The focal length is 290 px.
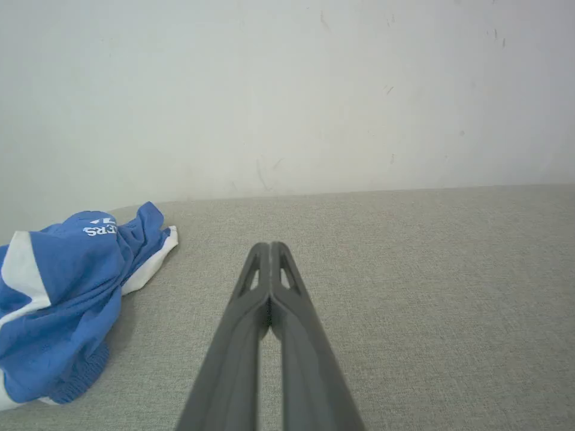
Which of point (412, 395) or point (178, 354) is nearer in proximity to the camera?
point (412, 395)

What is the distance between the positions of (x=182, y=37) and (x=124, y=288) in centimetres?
38.9

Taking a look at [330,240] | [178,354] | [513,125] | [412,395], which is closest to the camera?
[412,395]

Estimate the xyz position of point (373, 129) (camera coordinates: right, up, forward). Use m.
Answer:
(0.160, 0.161, 0.555)

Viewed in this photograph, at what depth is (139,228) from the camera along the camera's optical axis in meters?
0.336

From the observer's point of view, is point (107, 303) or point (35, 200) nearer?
point (107, 303)

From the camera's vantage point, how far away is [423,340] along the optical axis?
238 millimetres

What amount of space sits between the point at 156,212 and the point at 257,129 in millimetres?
259

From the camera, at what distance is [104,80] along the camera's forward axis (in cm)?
48.1

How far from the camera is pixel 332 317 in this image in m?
0.258

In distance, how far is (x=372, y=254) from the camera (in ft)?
1.062

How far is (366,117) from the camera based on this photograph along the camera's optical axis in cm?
54.0

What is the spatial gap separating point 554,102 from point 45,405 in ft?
2.722

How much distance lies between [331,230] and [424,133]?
332mm

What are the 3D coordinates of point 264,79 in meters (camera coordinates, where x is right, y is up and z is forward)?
(-0.039, 0.230, 0.494)

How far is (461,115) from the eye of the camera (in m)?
0.545

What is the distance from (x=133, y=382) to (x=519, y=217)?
1.507ft

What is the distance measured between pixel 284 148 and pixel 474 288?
0.395 meters

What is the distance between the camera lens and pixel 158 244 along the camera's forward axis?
13.51 inches

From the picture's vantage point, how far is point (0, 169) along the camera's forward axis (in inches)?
22.20

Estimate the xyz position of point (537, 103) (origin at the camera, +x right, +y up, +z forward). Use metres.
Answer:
(0.461, 0.207, 0.535)

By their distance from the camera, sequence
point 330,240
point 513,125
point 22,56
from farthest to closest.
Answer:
point 513,125 > point 22,56 > point 330,240

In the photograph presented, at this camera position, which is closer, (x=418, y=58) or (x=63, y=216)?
(x=418, y=58)
